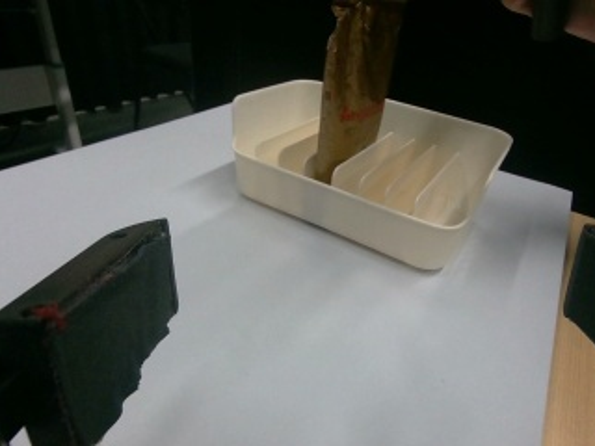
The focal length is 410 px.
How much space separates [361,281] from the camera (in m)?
0.311

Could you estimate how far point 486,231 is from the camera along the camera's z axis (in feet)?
1.257

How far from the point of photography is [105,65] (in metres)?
2.198

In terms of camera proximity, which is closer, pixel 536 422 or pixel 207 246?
pixel 536 422

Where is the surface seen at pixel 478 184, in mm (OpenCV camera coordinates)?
(172, -36, 367)

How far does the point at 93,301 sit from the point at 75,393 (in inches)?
0.51

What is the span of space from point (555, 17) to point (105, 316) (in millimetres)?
343

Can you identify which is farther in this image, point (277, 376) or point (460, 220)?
point (460, 220)

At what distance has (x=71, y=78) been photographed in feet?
6.911

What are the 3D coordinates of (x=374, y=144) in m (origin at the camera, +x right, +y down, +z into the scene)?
(0.071, -0.072, 0.362)

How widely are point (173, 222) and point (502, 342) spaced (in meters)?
0.279

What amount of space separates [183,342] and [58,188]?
0.232 meters

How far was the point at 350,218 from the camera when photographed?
332 mm

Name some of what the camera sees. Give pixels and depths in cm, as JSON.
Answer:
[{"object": "cream divided tray", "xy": [458, 227], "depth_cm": 28.9}]

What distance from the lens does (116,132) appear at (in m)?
2.040

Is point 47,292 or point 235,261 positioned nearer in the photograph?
point 47,292

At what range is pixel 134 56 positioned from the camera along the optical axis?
2294mm

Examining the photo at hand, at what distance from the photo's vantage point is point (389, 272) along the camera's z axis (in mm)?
321
